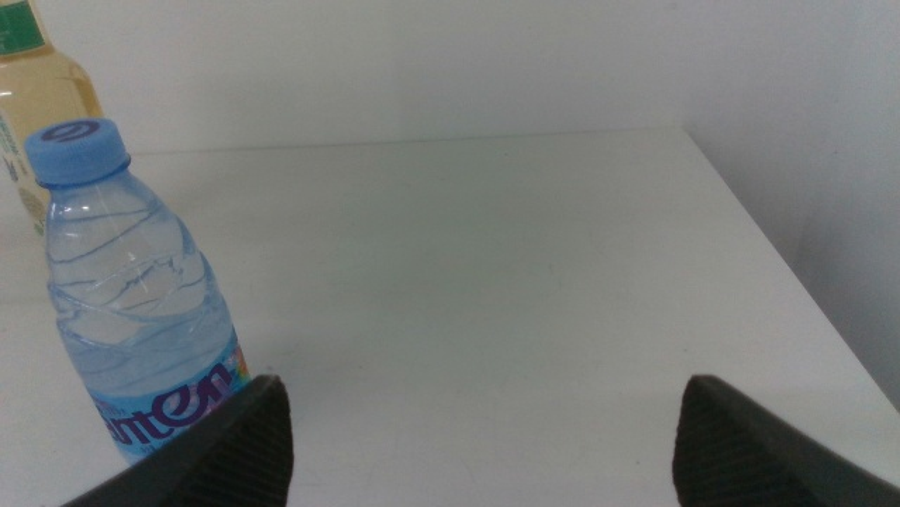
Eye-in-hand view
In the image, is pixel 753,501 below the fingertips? Yes.
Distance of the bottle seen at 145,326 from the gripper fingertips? ~0.180m.
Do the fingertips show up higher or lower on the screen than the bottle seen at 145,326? Lower.
